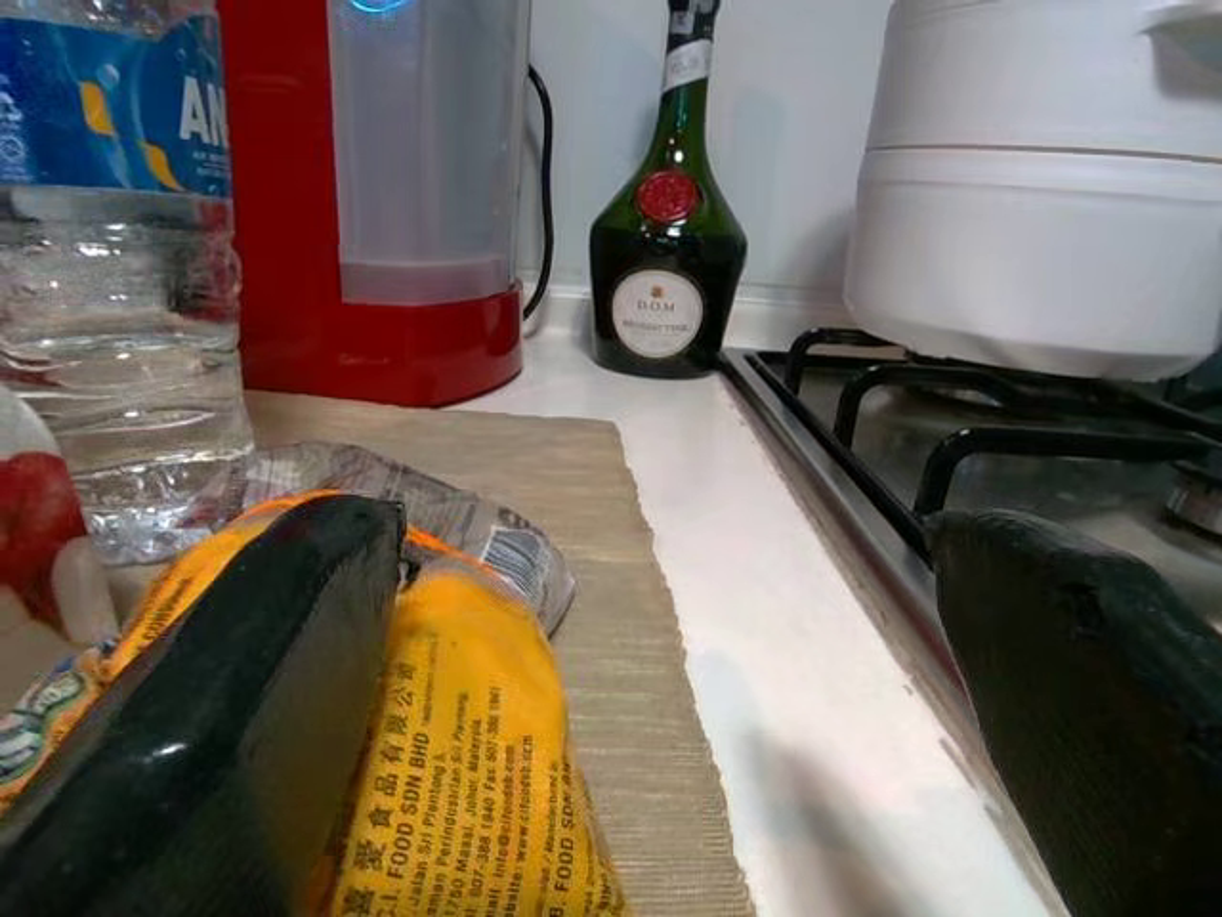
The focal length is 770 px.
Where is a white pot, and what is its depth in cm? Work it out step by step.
Pixel: (1051, 262)
Opposite edges: (1030, 367), (1042, 154)
Size in the image = sqrt((1042 - 1030)^2 + (367 - 154)^2) = 213 px
Physical size ≈ 9.5 cm
Depth = focal length * physical size / size in the image = 770 * 9.5 / 213 = 34.3 cm
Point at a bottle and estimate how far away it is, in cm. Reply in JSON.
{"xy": [669, 243], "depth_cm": 47.0}
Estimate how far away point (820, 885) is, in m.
0.138
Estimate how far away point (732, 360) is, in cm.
52.4
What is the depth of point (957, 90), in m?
0.358
